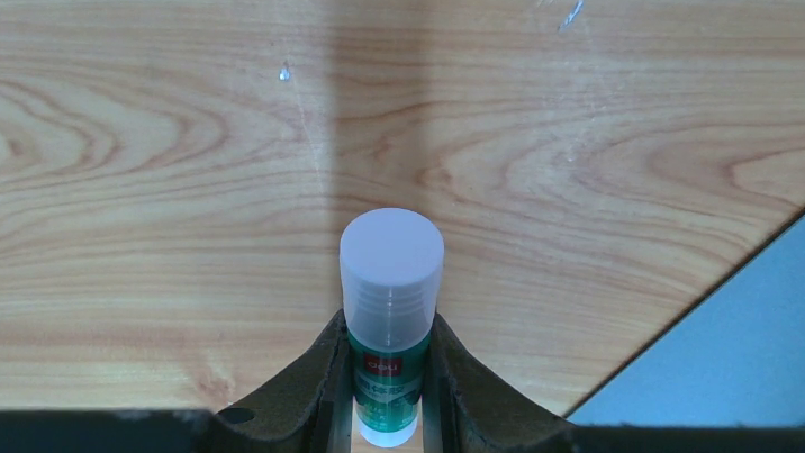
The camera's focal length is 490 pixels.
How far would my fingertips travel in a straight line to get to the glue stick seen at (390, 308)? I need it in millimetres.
About 60mm.
